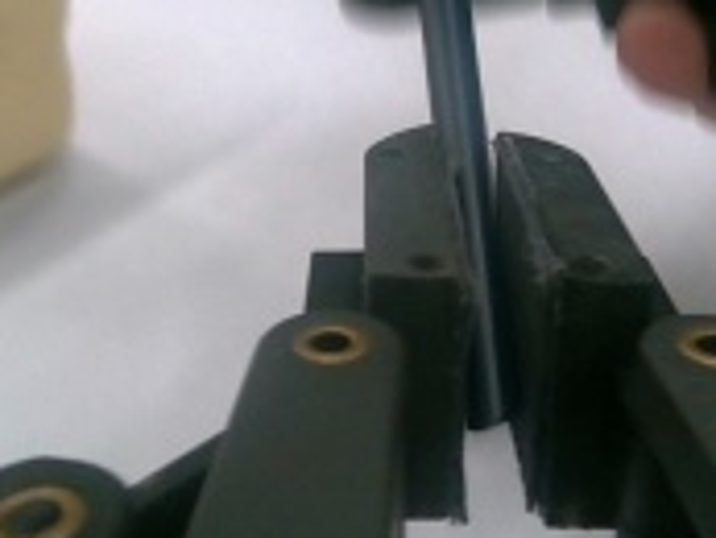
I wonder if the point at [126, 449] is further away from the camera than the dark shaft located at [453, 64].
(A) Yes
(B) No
(A) Yes
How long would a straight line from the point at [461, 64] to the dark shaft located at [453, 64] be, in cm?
0.1 centimetres
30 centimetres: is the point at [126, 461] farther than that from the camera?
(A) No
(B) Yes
(A) No
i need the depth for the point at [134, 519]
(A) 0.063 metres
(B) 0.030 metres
(A) 0.063 metres
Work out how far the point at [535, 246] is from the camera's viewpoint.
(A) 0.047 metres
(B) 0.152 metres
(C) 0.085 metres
(C) 0.085 metres
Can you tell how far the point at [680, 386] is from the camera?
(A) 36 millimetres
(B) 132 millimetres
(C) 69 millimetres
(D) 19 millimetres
(C) 69 millimetres
